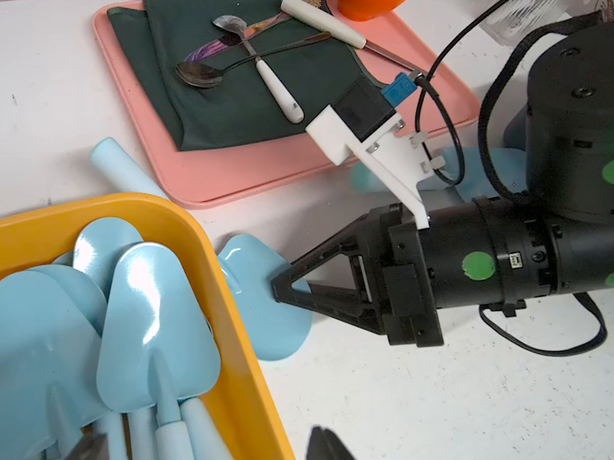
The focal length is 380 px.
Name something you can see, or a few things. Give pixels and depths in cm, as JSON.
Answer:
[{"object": "light blue shovels", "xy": [143, 346], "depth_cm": 20.5}]

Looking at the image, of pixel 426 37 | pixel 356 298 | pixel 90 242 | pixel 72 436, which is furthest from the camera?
pixel 426 37

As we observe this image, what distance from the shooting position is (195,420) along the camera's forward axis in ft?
0.670

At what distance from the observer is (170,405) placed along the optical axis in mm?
199

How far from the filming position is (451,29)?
0.598 meters

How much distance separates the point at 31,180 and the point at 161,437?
0.219m

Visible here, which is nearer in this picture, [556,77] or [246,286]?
[556,77]

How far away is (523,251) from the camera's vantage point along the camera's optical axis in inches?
9.10

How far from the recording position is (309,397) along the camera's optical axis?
0.270 m

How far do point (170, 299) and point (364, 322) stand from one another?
0.126m

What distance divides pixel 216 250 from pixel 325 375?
4.61 inches

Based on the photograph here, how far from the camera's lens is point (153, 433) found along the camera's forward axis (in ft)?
0.644

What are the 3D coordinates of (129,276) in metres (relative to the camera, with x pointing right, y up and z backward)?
(-0.106, -0.026, -0.210)

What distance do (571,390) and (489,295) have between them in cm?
16.8

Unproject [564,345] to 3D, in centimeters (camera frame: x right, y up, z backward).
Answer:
(19.8, -8.8, -37.3)

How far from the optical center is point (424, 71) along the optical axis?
0.513 metres

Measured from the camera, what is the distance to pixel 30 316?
181mm
